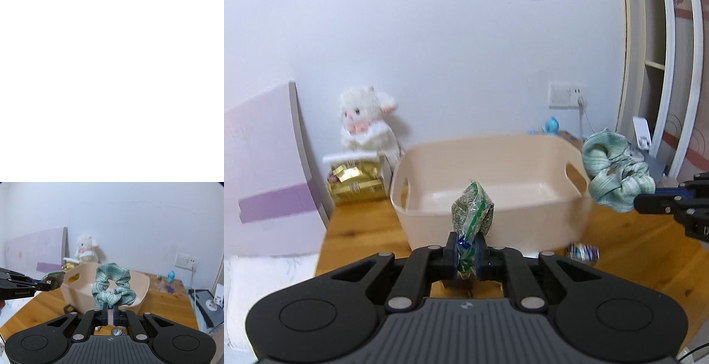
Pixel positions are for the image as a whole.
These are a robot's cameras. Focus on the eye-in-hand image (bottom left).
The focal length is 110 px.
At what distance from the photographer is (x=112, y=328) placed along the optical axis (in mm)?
304

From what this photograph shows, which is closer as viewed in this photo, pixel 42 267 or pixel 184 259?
pixel 184 259

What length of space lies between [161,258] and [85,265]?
452 millimetres

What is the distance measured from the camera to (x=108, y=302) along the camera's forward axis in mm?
133

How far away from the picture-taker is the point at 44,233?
2.436 ft

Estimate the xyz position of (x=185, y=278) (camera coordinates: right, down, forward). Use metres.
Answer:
(0.494, 0.028, 0.603)

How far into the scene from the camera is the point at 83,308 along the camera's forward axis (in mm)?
314

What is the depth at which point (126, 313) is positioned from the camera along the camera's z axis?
0.095 meters

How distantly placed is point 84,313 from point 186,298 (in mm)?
484

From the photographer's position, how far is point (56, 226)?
73.6 centimetres

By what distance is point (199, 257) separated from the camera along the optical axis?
0.515m

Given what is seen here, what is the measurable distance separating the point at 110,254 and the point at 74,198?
1.636 feet

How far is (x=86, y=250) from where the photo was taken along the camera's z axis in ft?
2.062

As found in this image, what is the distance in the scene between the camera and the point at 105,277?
15.4 cm

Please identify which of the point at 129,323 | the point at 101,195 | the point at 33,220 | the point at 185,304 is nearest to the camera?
the point at 129,323

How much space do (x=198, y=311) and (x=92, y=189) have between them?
978mm

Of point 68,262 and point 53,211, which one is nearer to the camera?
point 68,262

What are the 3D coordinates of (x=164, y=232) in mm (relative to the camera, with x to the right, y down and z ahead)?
(303, -243, 544)

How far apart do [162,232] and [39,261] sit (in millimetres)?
997

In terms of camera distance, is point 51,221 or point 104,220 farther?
point 51,221

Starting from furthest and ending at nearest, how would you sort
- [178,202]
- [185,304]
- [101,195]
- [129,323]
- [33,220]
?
[33,220]
[101,195]
[178,202]
[185,304]
[129,323]

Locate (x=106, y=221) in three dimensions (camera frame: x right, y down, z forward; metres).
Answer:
(-0.032, -0.327, 0.622)

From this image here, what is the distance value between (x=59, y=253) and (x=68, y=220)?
0.262 meters
